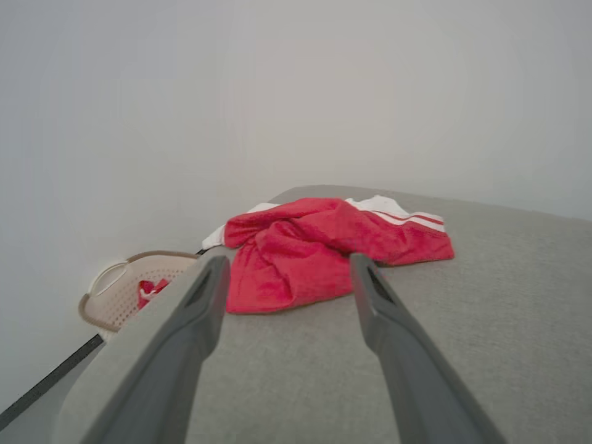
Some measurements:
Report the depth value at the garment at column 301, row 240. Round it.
33 cm

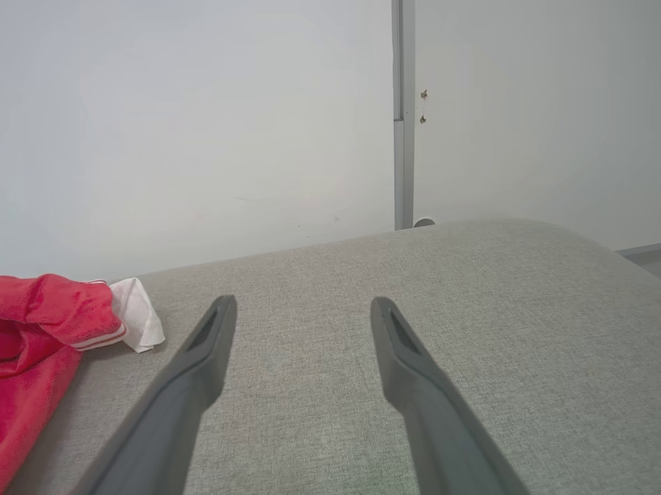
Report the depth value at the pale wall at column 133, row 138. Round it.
45 cm

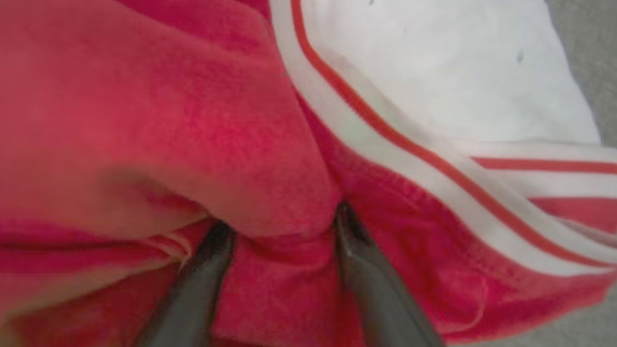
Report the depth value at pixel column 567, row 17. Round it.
11 cm

